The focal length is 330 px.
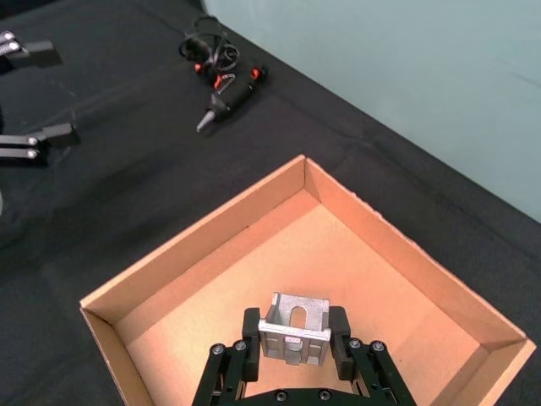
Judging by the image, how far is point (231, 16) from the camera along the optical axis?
0.983 meters

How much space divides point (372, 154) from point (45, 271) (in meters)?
0.314

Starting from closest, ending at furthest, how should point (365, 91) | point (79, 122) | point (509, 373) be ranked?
1. point (509, 373)
2. point (79, 122)
3. point (365, 91)

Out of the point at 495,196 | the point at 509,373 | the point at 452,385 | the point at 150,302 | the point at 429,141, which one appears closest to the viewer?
the point at 509,373

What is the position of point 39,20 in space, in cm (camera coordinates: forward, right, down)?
(53.0, -37.0, -29.4)

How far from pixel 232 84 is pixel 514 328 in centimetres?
33.1

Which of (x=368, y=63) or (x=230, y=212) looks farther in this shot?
(x=368, y=63)

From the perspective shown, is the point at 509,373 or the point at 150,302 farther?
the point at 150,302

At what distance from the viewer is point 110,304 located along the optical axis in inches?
9.13

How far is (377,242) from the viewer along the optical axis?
263 mm

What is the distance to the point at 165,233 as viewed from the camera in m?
0.293

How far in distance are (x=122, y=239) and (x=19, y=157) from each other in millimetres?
100

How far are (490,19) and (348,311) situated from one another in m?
0.468

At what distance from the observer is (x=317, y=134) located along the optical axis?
13.91 inches

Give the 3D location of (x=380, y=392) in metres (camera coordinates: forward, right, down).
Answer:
(0.117, 0.039, 0.067)

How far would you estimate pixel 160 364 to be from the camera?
0.756 feet

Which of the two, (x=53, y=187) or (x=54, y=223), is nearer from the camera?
(x=54, y=223)

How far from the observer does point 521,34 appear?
43.9cm

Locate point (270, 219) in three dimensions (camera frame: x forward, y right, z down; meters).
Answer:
(0.294, 0.000, 0.014)

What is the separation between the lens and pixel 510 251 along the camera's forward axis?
0.265m

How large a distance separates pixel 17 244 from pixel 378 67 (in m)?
0.647

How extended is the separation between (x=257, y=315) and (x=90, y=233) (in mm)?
212

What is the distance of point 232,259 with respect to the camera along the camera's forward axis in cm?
27.3
